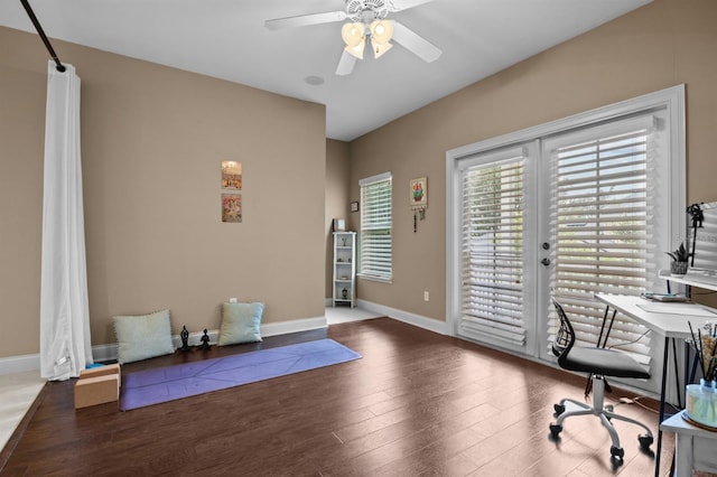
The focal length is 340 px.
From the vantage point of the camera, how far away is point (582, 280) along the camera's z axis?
292 centimetres

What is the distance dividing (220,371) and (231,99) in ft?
9.54

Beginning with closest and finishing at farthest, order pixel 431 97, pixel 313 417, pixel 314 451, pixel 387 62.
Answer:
1. pixel 314 451
2. pixel 313 417
3. pixel 387 62
4. pixel 431 97

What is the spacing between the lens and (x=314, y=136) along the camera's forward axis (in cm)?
446

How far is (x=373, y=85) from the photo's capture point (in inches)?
154

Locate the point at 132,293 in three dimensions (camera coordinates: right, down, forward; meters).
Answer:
(-2.23, 0.55, 3.38)

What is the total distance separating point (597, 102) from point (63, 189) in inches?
176

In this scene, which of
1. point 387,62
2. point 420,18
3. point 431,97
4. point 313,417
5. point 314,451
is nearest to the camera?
point 314,451

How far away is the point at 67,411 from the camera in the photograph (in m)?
2.30

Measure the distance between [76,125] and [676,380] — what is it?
16.5ft

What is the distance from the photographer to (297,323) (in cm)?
430

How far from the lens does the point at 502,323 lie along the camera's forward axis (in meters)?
3.61

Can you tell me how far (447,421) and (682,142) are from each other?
98.0 inches

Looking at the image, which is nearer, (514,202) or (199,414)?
(199,414)

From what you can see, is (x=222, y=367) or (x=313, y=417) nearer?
(x=313, y=417)

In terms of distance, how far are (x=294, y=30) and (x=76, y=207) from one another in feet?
7.84

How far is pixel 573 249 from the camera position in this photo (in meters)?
3.01

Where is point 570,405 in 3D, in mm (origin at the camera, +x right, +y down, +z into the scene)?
(1470, 1160, 2369)

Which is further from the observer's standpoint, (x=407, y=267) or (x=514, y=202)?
(x=407, y=267)

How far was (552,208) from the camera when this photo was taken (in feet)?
10.3

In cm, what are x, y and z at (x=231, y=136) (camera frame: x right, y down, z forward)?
(-145, -117, 391)

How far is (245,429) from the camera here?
2.10 meters

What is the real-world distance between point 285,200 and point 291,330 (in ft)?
5.31
